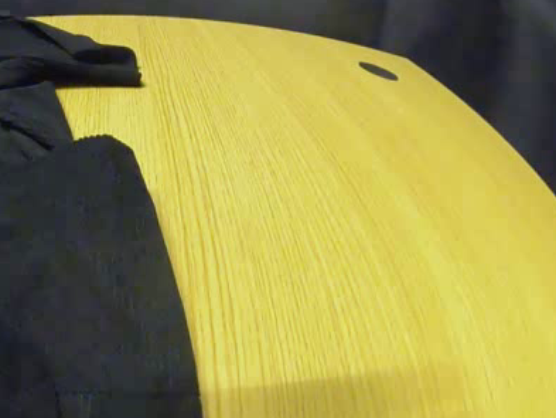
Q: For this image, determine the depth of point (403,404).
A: Approximately 8.2 inches.
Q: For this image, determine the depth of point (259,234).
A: Approximately 10.8 inches.
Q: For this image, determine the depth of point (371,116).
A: Approximately 19.9 inches.
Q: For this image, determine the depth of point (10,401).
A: Approximately 5.2 inches.
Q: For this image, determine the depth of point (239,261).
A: Approximately 9.8 inches.
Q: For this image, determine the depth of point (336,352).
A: Approximately 8.6 inches.
